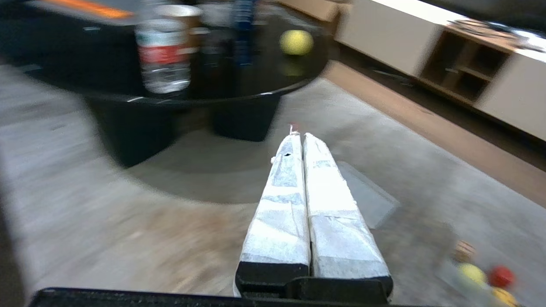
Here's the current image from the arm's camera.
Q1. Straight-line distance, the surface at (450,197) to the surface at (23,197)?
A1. 145.7 centimeters

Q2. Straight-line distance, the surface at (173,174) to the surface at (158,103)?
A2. 47.6 centimeters

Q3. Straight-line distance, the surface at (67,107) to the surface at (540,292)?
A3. 179.2 centimeters

